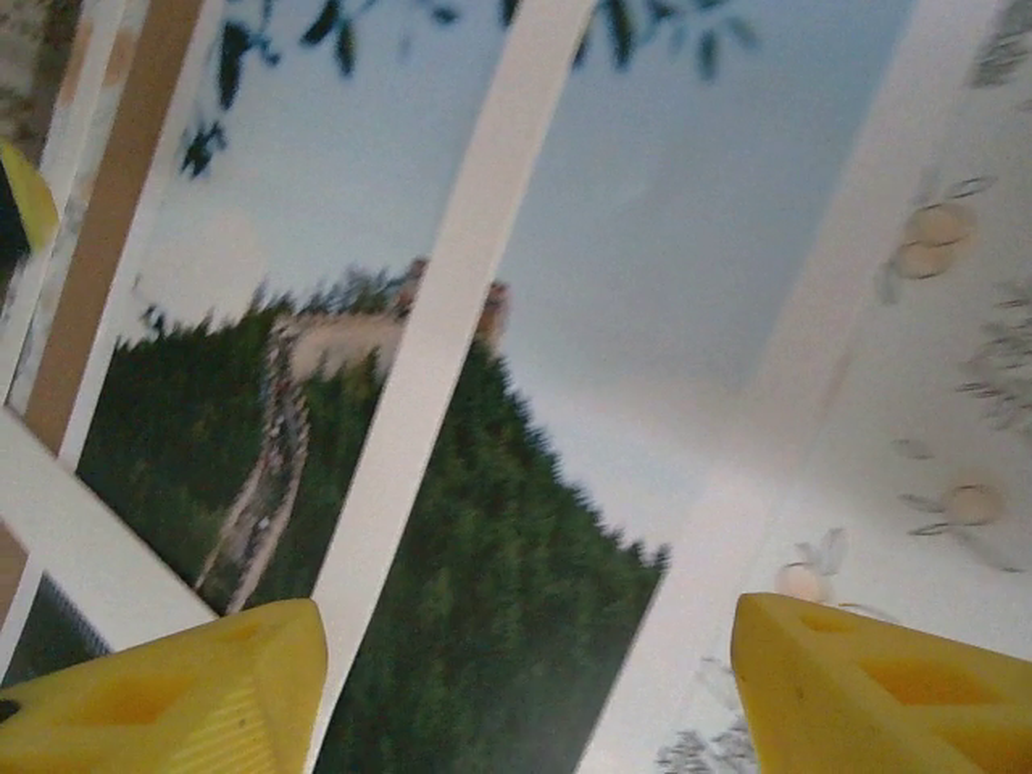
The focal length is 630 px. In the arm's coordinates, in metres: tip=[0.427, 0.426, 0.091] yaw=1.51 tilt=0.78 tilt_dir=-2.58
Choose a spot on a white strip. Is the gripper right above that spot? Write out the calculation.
White strip: at (436, 371)
Where the gripper would land: (672, 571)
Offset right in the picture ≈ -0.070 m
Offset up in the picture ≈ 0.057 m
Picture right, in the arm's axes = (cos(yaw), sin(yaw)) = (cos(1.51), sin(1.51)) = (0.061, 0.998)
Picture up, in the arm's axes = (-sin(yaw), cos(yaw)) = (-0.998, 0.061)
Move = offset right × picture right + offset up × picture up = -0.070 × (0.061, 0.998) + 0.057 × (-0.998, 0.061) = (-0.061, -0.066) m
Goal = tip + move = (0.427, 0.426) + (-0.061, -0.066) = (0.366, 0.360) m
Length of the move = √((-0.061)² + (-0.066)²) = 0.090 m
Lined up (within 0.02 m)? 0.090 ≥ 0.02, so no
